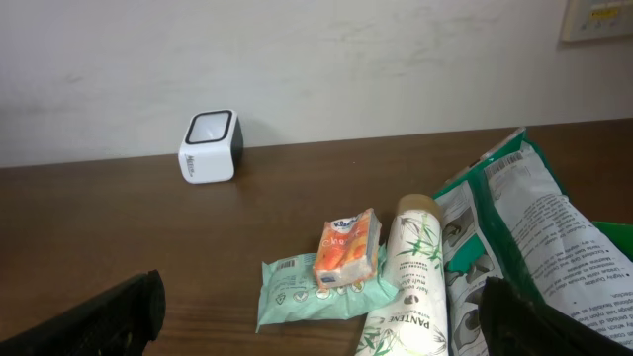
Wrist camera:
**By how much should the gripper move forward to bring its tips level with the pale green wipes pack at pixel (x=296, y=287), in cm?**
Still 14 centimetres.

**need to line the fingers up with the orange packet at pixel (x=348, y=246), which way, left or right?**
That's right.

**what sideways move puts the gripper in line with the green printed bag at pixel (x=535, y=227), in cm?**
Approximately 15 centimetres to the right.

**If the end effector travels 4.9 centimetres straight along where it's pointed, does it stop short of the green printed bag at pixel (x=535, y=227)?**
yep

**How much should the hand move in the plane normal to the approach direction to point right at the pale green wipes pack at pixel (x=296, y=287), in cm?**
The in-plane displacement from the gripper axis to the pale green wipes pack at pixel (x=296, y=287) amounts to 2 centimetres to the left and 13 centimetres down.

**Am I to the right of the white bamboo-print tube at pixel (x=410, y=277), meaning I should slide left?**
nope

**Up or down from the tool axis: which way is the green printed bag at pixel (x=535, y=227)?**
To aim directly at the green printed bag at pixel (x=535, y=227), the end effector must shift, in its own frame, down.

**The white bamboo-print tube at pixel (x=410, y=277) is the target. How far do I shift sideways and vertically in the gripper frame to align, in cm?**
Move 8 centimetres to the right and 11 centimetres down.

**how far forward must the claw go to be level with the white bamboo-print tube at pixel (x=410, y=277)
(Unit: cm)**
13 centimetres from the fingertips.

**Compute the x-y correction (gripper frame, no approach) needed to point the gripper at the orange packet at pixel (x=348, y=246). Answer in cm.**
In the tool frame, pointing the fingers straight at the orange packet at pixel (x=348, y=246) calls for a shift of 3 centimetres to the right and 9 centimetres down.

